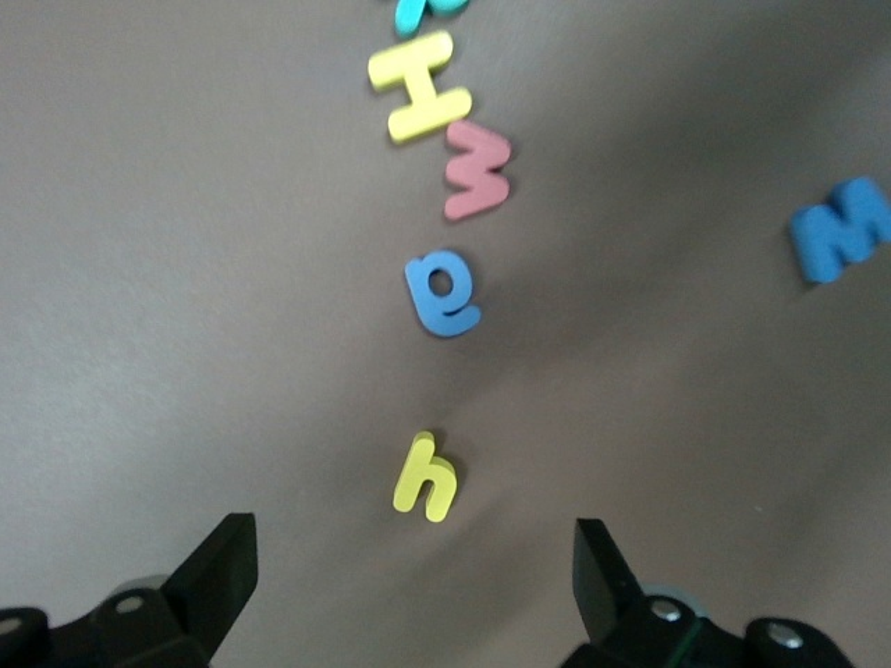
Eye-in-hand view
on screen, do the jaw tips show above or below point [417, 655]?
above
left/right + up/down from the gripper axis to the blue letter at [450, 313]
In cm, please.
1.0 right; 6.8 up
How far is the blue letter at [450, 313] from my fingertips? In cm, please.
8.9
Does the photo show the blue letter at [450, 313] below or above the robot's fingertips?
above
